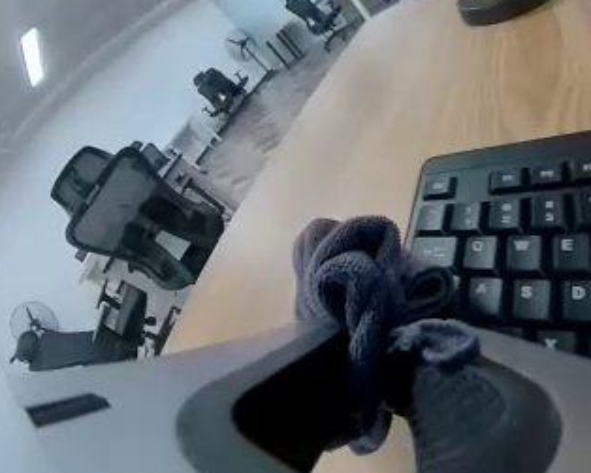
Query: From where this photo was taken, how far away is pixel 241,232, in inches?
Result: 14.1in
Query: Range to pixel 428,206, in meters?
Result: 0.137m
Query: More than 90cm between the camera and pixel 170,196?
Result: yes
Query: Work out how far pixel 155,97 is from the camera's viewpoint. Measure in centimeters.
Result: 479.5cm
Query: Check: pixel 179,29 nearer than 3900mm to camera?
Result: no
